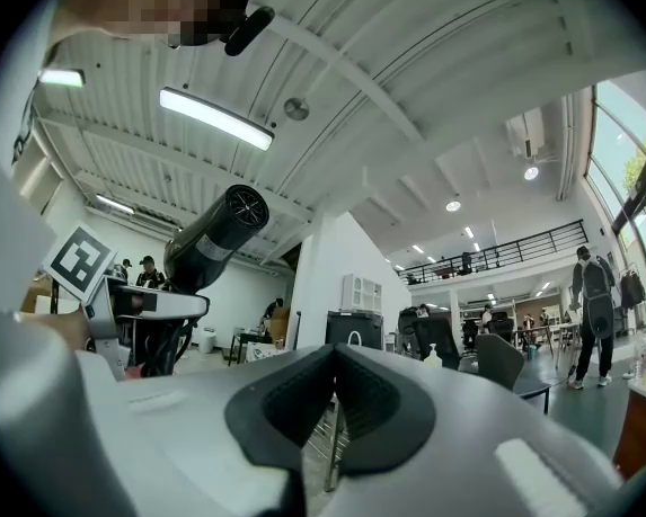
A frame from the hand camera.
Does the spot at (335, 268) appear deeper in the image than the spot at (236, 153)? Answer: Yep
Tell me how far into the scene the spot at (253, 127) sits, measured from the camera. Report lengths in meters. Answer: 1.21
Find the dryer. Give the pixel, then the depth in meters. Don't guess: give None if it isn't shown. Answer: (217, 243), 0.16 metres
